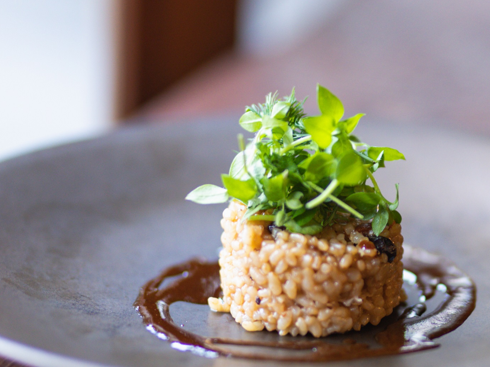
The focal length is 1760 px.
In camera coordinates, pixel [463, 300] has a depth of 63.8 cm.
The distance from the camera to the green herb garnish is 60.1 cm.
The green herb garnish seen at [306, 169] and the molded rice portion seen at [306, 277] sit about 3.7 cm from each other.
In camera coordinates, the molded rice portion has a depth of 59.4 cm.
